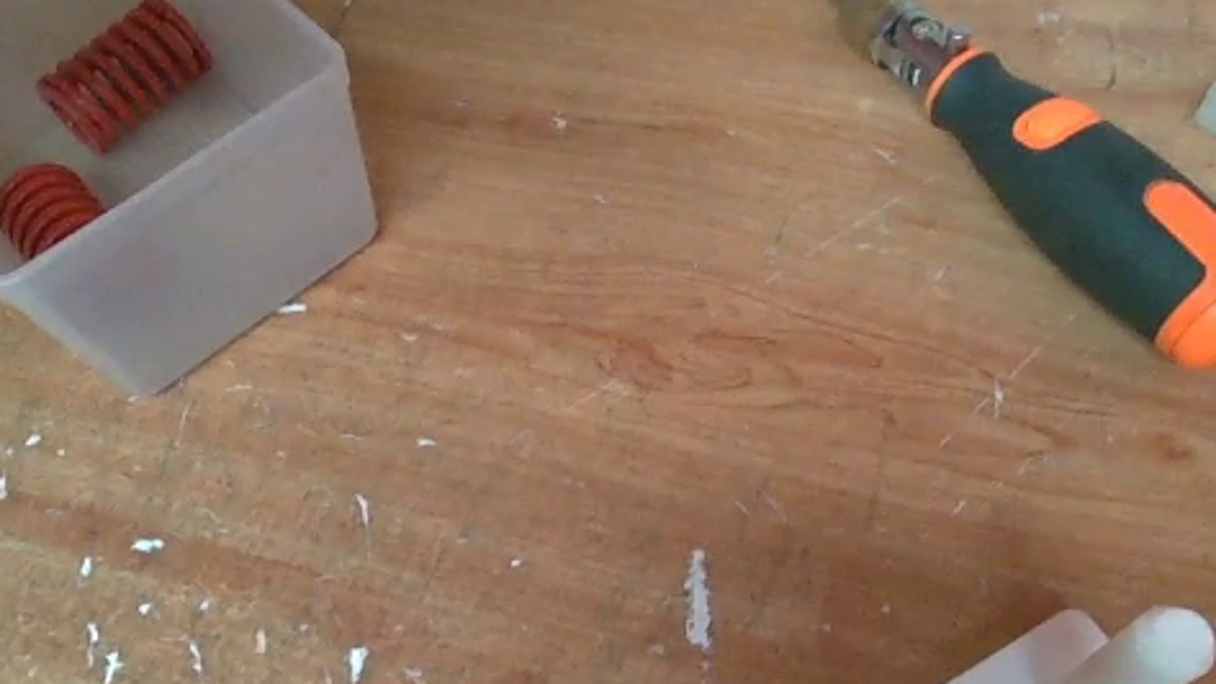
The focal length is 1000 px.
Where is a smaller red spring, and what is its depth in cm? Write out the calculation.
Position in the image: (147, 57)
Edge pixels: (65, 122), (190, 23)
Span in pixels = √((190 − 65)² + (122 − 23)²) = 159 px
Actual span ≈ 5.4 cm
Distance from the camera = focal length × actual span / span in pixels = 1000 × 5.4 / 159 = 34.0 cm
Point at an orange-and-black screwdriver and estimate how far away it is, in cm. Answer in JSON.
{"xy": [1109, 212], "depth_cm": 26.6}
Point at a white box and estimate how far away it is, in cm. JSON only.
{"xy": [235, 194], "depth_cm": 26.6}
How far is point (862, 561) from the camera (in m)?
0.262
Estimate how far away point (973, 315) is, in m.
0.293
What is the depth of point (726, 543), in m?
0.267
